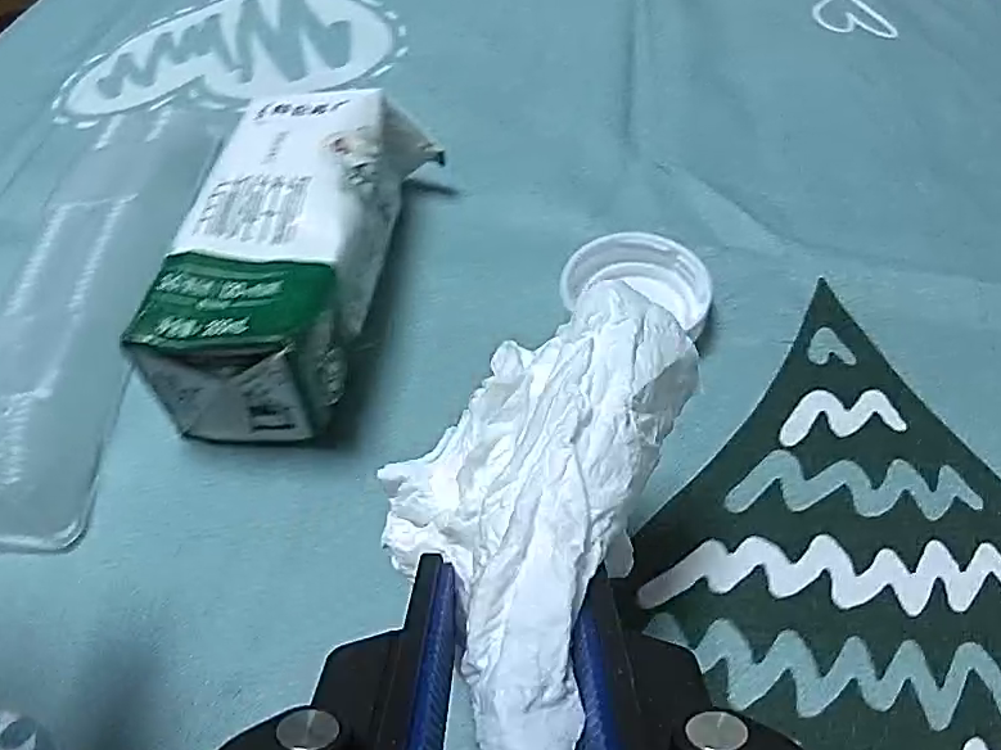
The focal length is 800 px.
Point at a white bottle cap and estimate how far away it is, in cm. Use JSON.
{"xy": [649, 263], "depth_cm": 21.5}
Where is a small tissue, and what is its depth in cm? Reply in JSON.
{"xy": [527, 489], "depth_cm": 11.7}
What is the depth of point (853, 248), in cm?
22.8
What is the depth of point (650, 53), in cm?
29.6
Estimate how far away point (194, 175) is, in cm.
25.4
